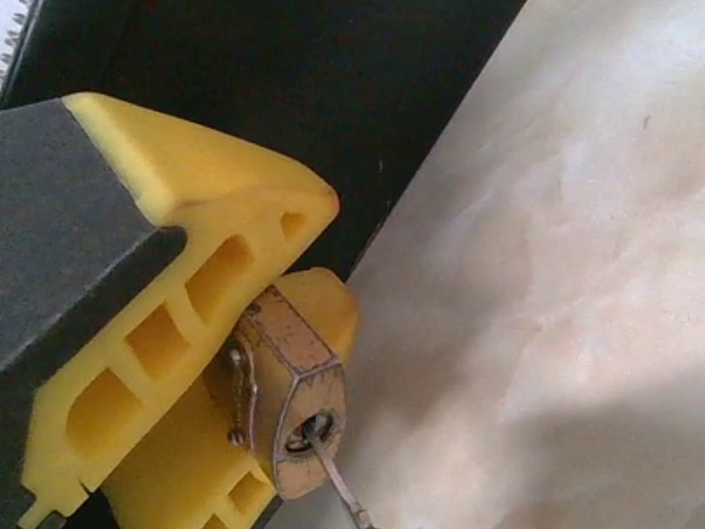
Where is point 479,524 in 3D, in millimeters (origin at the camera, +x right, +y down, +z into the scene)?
(21, 43, 110)

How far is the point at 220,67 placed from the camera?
0.146 metres

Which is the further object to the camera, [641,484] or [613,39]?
[613,39]

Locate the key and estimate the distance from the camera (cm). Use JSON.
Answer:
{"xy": [346, 494], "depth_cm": 10.8}

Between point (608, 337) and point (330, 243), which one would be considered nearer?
point (608, 337)

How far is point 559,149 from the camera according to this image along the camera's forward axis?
127 mm

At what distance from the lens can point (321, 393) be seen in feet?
0.328

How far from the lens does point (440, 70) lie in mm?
159

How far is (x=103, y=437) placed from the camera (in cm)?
8.9

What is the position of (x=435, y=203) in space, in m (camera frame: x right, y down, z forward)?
(0.019, -0.014, 0.155)

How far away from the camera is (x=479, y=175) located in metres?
0.145

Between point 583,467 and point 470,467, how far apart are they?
25mm

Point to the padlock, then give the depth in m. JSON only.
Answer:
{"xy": [294, 398], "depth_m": 0.097}

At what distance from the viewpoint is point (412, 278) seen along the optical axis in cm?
15.2

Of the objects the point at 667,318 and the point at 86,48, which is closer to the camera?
the point at 667,318

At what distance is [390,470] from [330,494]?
2.2 cm

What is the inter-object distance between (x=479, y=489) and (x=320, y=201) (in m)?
0.055

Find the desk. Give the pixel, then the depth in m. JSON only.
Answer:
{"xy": [698, 241], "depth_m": 0.095}

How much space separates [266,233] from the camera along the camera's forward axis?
0.102 meters

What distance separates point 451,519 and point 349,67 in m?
0.097
